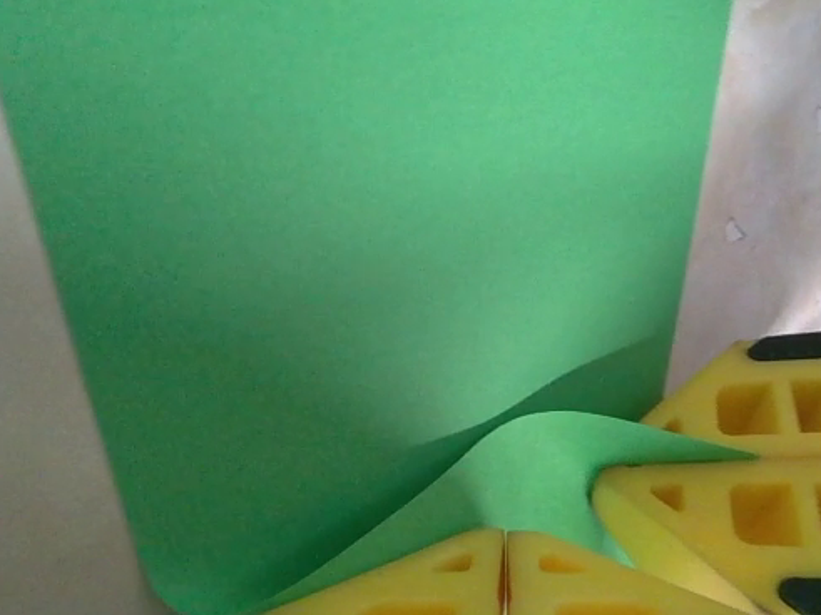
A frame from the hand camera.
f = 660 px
### What lateral offset do the fingertips have to make up to be aligned with the green sheet at (365, 171)?
16 millimeters left

